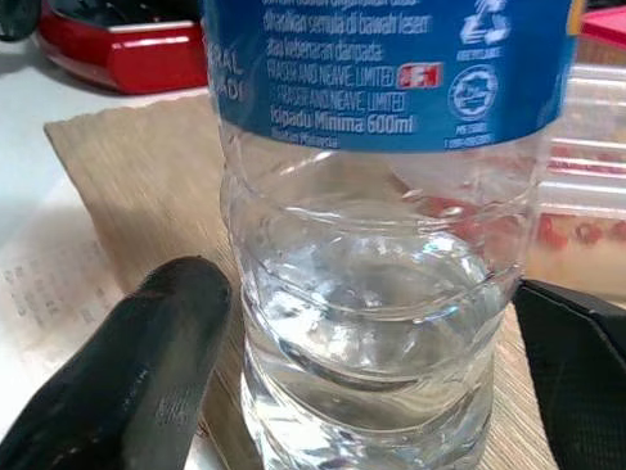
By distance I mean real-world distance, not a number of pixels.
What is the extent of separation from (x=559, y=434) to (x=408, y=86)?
2.33 inches

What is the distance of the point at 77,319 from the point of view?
0.20m

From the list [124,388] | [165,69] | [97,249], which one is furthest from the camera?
[165,69]

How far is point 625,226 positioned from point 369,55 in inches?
6.04

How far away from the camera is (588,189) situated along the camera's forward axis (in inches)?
7.05

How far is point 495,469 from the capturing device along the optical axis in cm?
15.1

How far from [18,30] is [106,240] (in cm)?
21.7

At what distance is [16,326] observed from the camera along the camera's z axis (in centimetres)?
19.6

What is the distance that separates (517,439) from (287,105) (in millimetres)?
135

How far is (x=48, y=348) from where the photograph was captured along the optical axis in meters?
0.19

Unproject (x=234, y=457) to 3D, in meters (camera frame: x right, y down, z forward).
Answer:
(-0.023, 0.065, 0.152)

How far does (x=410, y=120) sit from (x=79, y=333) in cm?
16.8

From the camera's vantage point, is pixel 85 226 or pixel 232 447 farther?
pixel 85 226

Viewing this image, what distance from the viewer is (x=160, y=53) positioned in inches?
13.55

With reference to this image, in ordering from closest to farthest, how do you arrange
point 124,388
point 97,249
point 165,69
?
point 124,388 → point 97,249 → point 165,69

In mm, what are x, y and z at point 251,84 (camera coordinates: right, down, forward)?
(-9, -22, 77)

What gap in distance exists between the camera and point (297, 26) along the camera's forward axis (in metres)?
0.07

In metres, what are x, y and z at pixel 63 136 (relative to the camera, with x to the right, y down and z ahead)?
(-0.148, -0.058, 0.312)

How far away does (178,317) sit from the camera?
0.248 feet

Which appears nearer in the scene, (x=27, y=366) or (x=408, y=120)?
(x=408, y=120)

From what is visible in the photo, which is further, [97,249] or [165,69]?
[165,69]

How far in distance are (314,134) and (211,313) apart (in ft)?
0.12

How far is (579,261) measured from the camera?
19.2 centimetres
